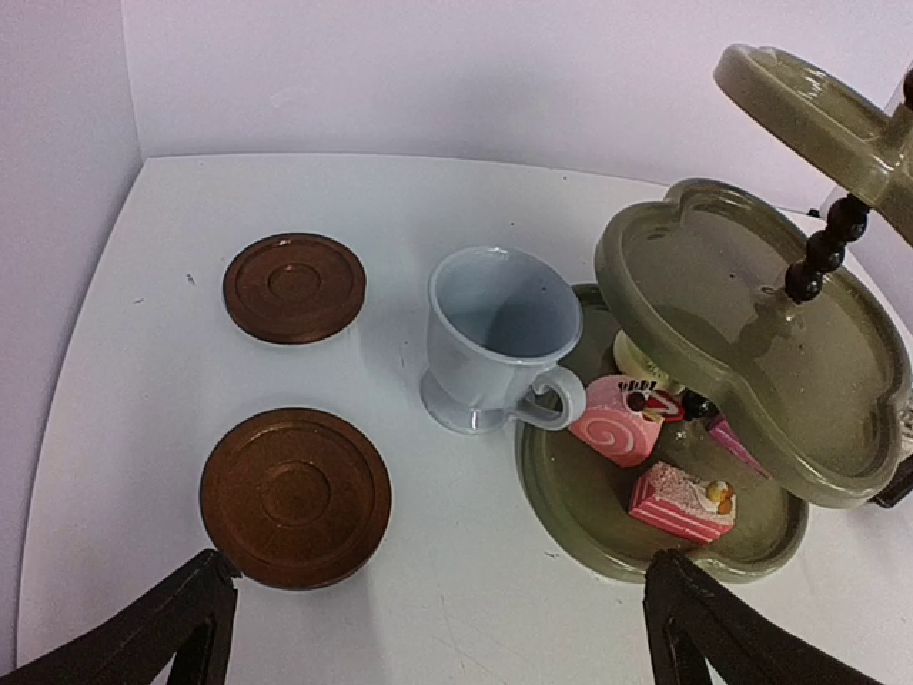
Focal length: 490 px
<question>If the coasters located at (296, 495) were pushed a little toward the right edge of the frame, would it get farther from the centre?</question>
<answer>No</answer>
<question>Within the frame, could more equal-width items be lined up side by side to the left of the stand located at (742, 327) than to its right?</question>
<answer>Yes</answer>
